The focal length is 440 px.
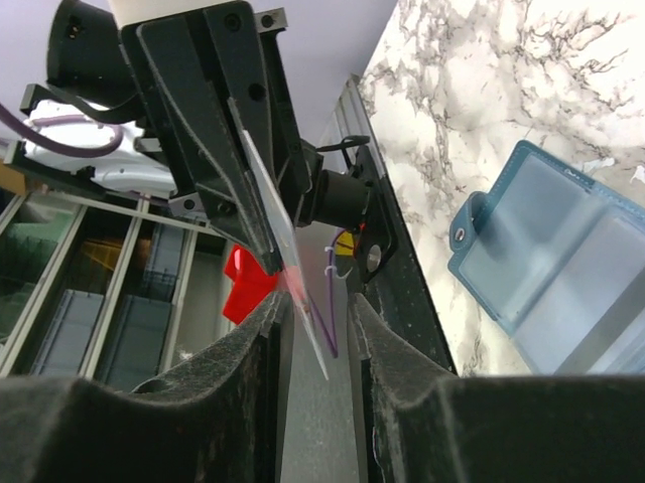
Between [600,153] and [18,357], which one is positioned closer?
[600,153]

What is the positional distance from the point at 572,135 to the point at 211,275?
8.118 feet

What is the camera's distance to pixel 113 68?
0.262 metres

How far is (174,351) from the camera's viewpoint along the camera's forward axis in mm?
2189

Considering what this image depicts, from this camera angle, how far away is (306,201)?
18.54 inches

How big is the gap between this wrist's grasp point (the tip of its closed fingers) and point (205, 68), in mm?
119

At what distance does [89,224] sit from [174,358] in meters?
1.054

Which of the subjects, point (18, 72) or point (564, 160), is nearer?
point (564, 160)

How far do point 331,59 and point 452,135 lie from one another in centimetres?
36.5

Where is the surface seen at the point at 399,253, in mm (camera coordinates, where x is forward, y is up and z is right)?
(438, -12, 78)

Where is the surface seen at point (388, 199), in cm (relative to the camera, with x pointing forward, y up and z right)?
(48.4, 4.6, 7.3)

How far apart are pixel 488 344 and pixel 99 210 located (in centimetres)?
281.9

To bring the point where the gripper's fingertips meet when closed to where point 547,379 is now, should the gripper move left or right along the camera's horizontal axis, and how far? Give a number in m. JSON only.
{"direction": "right", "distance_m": 0.019}

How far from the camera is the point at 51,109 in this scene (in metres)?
0.440

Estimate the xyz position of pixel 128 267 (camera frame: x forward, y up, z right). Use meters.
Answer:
(2.468, -0.144, -1.086)

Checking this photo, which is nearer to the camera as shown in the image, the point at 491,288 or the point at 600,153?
the point at 600,153

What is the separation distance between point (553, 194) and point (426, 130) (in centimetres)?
21.2

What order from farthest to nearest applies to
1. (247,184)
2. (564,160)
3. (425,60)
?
(425,60) → (564,160) → (247,184)

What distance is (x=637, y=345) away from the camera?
189 mm

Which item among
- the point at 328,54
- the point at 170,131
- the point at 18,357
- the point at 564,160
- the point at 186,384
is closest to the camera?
the point at 186,384

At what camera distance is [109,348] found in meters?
2.106

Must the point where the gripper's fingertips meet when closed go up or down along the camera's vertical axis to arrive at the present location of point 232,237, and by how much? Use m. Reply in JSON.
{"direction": "up", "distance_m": 0.021}

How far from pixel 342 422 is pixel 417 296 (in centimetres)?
17.3

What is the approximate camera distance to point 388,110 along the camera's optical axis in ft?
1.781

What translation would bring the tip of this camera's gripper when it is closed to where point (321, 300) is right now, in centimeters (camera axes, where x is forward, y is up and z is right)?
(45.2, -6.1, 0.1)

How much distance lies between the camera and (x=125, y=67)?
10.39 inches

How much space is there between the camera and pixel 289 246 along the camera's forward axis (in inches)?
6.55
